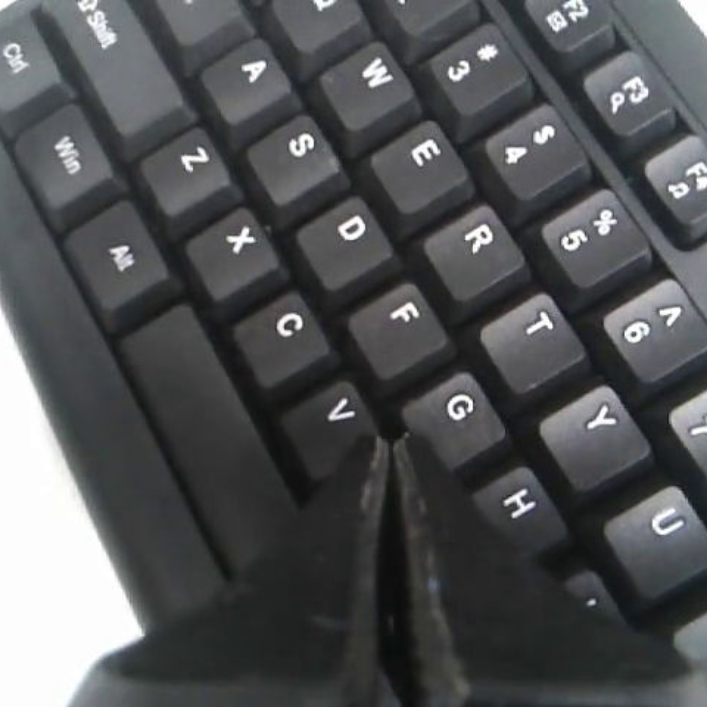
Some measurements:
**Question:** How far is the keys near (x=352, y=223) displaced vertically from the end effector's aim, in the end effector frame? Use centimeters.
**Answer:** 4.5cm up.

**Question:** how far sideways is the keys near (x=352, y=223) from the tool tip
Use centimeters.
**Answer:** 0.6cm left.

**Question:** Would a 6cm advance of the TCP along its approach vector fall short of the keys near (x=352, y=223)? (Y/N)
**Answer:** N.

